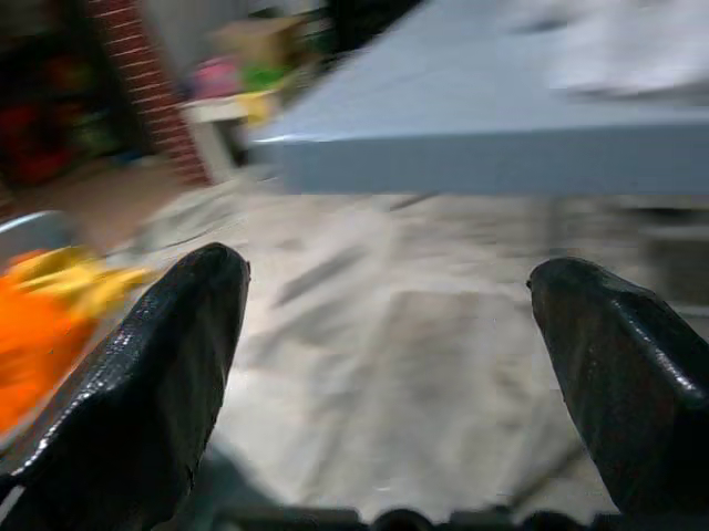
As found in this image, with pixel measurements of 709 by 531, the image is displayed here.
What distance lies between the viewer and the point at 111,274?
0.503 m

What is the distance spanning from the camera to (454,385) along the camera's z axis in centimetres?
95.0

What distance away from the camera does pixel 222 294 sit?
85 millimetres

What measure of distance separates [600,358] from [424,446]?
2.859 feet

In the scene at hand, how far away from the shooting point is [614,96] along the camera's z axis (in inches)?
9.71

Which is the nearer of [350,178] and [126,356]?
[126,356]

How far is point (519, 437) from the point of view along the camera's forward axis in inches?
33.05

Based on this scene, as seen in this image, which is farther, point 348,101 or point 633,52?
point 348,101

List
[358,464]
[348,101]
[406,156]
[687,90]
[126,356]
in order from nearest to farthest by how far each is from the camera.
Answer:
[126,356]
[687,90]
[406,156]
[348,101]
[358,464]

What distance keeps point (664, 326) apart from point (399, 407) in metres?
0.927

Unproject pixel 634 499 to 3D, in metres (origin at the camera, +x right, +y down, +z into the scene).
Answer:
(0.043, 0.037, 0.069)

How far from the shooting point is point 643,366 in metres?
0.066

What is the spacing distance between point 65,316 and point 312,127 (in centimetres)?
32.6

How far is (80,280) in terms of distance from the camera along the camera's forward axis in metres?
0.485

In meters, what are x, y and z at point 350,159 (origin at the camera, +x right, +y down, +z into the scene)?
(-0.003, -0.067, 0.299)

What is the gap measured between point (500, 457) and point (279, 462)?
1.415 ft

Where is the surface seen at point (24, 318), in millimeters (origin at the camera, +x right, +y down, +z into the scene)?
(-319, 56, 435)

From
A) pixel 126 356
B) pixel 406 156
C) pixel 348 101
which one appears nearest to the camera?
pixel 126 356

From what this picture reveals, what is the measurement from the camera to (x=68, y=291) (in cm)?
47.0

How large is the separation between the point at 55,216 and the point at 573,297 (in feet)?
2.463

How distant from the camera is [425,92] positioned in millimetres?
327

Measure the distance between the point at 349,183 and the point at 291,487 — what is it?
75.7 centimetres

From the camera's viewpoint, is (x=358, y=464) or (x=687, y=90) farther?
(x=358, y=464)
